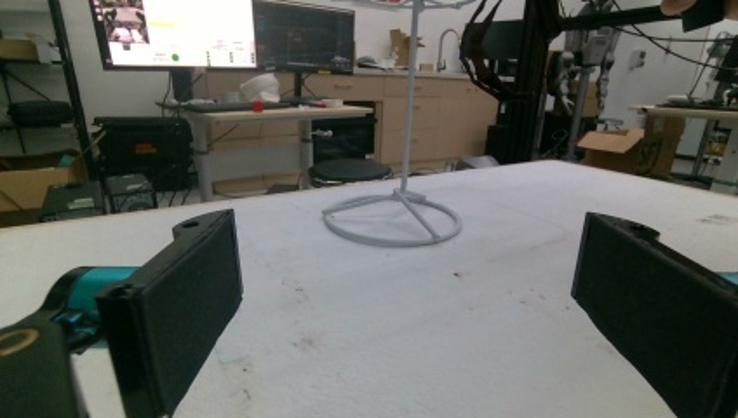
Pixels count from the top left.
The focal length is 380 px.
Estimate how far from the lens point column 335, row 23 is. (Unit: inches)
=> Depth: 70.6 inches.
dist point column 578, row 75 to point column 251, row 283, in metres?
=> Best guess: 2.869 metres.
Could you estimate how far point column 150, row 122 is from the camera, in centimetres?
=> It's roughly 223.9 centimetres from the lens.
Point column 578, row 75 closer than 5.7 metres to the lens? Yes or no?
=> Yes.
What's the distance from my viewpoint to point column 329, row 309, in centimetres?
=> 23.7 centimetres or so.
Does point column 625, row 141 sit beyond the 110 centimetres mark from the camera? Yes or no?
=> Yes.
